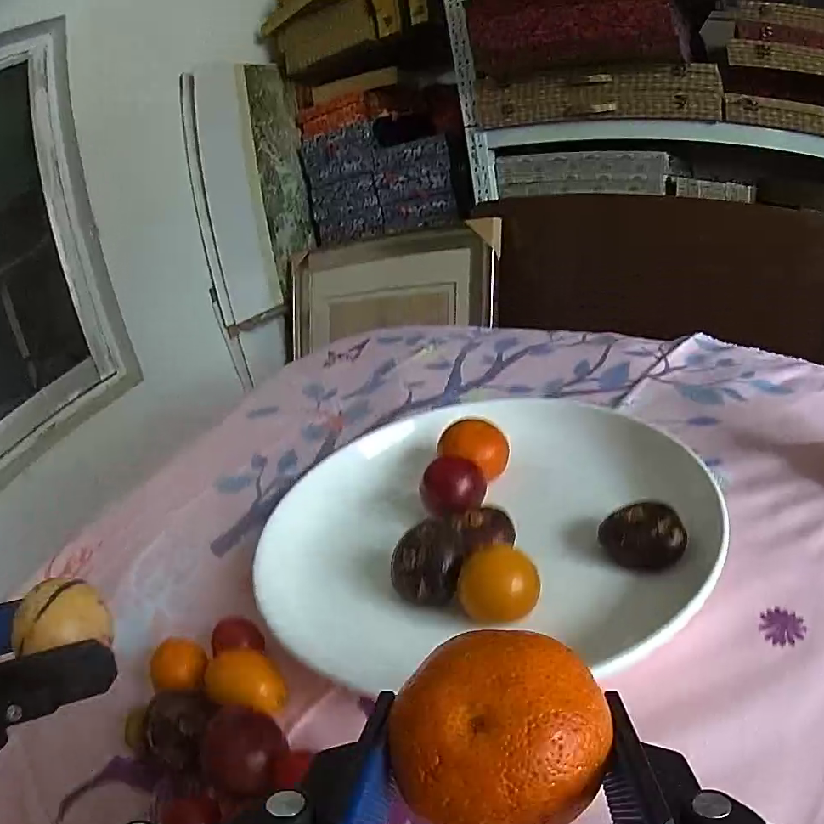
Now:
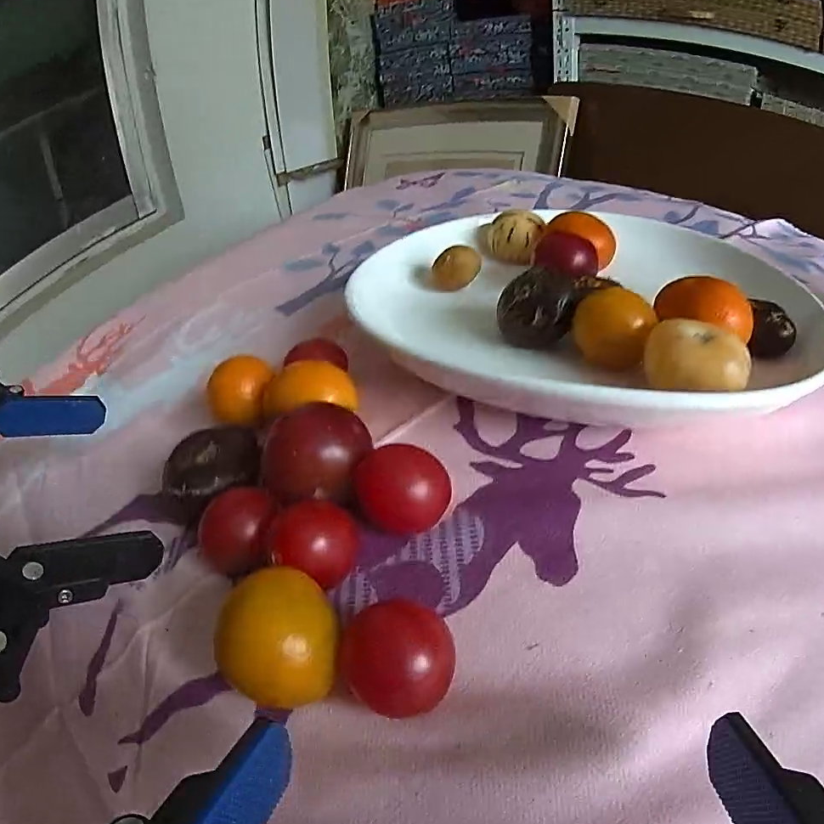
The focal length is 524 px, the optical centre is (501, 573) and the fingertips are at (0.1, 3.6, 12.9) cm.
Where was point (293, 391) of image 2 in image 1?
[221, 684]
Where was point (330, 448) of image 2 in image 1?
[253, 753]
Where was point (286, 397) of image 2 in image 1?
[217, 688]
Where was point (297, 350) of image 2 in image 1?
[222, 629]
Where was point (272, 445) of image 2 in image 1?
[207, 748]
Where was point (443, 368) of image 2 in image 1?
[337, 667]
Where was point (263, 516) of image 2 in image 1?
[209, 817]
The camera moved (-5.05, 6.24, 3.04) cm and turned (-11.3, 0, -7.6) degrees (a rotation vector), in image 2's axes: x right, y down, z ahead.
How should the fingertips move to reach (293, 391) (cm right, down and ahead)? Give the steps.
Same point in image 1: (221, 684)
Lens distortion: too large to triangulate
Estimated depth ≈ 18.2 cm
Right of the camera ≈ -8.0 cm
Down from the camera ≈ -7.0 cm
From the fingertips = (right, down, depth) - fingertips = (-8.0, -7.0, 18.2) - (0.1, 3.6, 12.9) = (-8.1, -10.6, 5.3) cm
Would the fingertips close on that exact spot? no
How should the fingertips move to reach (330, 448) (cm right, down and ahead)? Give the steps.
Same point in image 1: (253, 753)
Lens distortion: too large to triangulate
Estimated depth ≈ 15.8 cm
Right of the camera ≈ -5.5 cm
Down from the camera ≈ -4.0 cm
From the fingertips = (right, down, depth) - fingertips = (-5.5, -4.0, 15.8) - (0.1, 3.6, 12.9) = (-5.6, -7.6, 2.9) cm
Would the fingertips close on that exact spot? no
